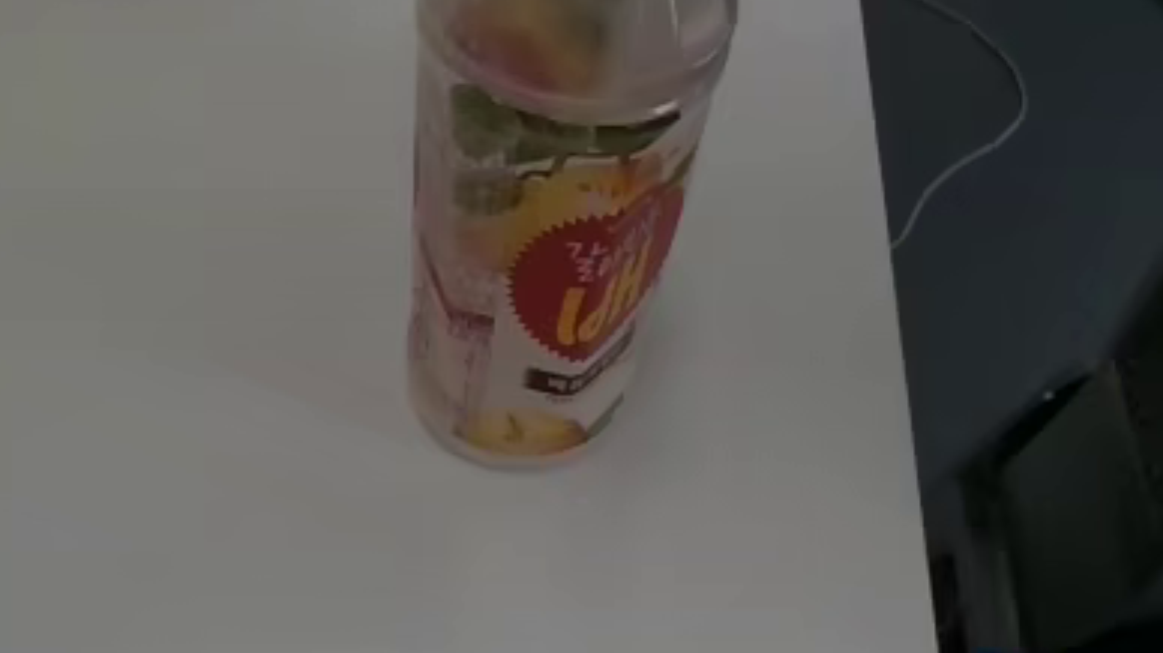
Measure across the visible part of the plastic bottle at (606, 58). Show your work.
Physical size ≈ 6.3 cm
Edges: (419, 55), (722, 61)
Apparent size = √((722 - 419)² + (61 - 55)²) = 303 px
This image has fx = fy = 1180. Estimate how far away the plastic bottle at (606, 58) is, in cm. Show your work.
Distance = focal length × physical size / apparent size = 1180 × 6.3 / 303 = 24.5 cm
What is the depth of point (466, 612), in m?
0.322
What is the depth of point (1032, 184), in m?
1.564
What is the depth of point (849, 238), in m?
0.417
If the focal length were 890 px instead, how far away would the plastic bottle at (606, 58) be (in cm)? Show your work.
Distance = focal length × physical size / apparent size = 890 × 6.3 / 303 = 18.5 cm
